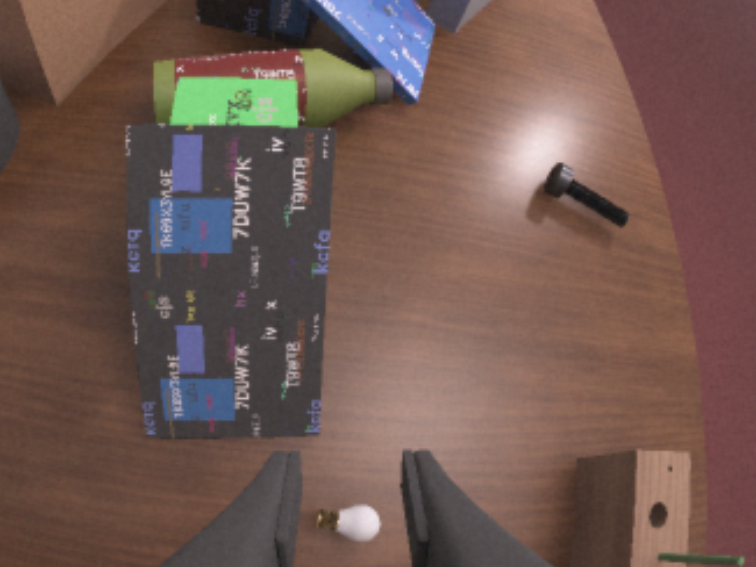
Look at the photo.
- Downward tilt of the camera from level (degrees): 63°
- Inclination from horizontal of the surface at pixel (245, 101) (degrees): 0°
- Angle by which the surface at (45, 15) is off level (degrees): 90°
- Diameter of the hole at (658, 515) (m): 0.02 meters
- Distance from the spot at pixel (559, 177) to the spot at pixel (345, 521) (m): 0.31 meters
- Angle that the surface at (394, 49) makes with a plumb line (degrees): 55°
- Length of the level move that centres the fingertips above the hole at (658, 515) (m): 0.23 meters
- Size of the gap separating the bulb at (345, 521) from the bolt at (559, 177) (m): 0.29 meters
